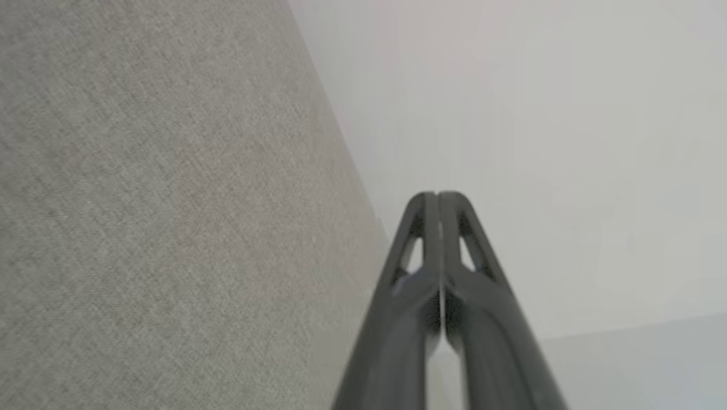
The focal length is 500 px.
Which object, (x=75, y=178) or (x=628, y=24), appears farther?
(x=628, y=24)

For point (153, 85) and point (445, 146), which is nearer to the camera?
point (153, 85)

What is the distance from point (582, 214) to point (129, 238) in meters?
0.569

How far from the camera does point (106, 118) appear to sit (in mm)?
207

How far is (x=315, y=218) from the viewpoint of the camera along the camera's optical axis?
35.8 centimetres

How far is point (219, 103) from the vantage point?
27.3 cm

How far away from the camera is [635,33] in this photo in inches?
18.75

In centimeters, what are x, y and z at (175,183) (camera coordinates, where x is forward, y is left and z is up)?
(23.7, 8.3, 1.1)

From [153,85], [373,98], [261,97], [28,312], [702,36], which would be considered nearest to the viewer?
[28,312]

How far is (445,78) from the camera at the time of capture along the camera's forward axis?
56.2 cm

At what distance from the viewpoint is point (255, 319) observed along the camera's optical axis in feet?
0.910

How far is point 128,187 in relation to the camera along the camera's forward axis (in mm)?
213

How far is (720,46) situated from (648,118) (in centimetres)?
10.8

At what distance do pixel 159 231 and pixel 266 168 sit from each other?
3.63 inches

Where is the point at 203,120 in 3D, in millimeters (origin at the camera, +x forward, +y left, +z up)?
(260, 80, 43)

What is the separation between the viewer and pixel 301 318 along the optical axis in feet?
1.056

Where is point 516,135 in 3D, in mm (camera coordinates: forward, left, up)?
(585, -186, 84)

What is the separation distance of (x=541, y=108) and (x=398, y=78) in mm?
174

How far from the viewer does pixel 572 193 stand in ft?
2.031

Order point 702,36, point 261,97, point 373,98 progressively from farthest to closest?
point 373,98
point 702,36
point 261,97

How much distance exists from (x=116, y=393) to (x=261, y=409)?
0.090m

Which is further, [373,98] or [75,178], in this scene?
[373,98]

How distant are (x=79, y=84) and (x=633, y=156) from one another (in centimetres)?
56.8
